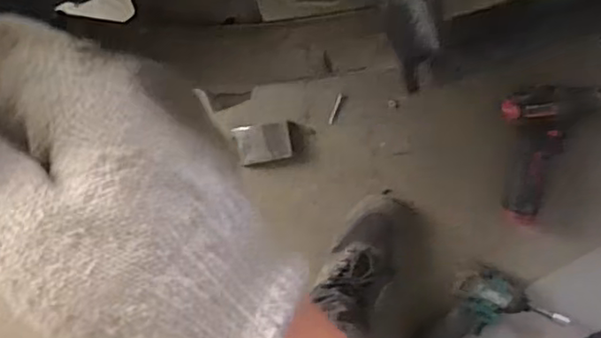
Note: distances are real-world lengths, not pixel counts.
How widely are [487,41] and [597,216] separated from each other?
947mm

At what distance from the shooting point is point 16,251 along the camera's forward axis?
0.523 feet

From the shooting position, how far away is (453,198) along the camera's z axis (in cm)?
104.3

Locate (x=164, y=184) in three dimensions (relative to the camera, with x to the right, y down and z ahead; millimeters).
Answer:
(-34, 4, 166)

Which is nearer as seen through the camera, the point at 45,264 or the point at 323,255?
the point at 45,264

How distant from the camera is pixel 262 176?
106.2 cm

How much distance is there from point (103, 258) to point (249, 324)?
0.136 ft

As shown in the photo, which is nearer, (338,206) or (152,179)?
(152,179)

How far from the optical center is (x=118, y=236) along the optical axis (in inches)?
6.30

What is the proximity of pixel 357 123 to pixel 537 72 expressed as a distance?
279 mm

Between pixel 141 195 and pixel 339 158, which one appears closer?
pixel 141 195

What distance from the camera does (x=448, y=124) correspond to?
1.020 m

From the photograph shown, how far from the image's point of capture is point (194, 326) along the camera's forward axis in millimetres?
167

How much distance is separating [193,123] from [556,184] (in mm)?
925

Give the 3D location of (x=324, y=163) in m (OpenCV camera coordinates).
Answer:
(0.037, -0.009, 1.055)

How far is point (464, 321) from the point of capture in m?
1.028

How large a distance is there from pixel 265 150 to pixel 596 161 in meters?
0.495

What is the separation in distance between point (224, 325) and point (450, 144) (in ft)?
2.945

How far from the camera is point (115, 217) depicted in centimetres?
16.0

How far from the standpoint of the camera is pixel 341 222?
1.076m

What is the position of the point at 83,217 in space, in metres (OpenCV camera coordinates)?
(-0.052, 0.012, 0.158)
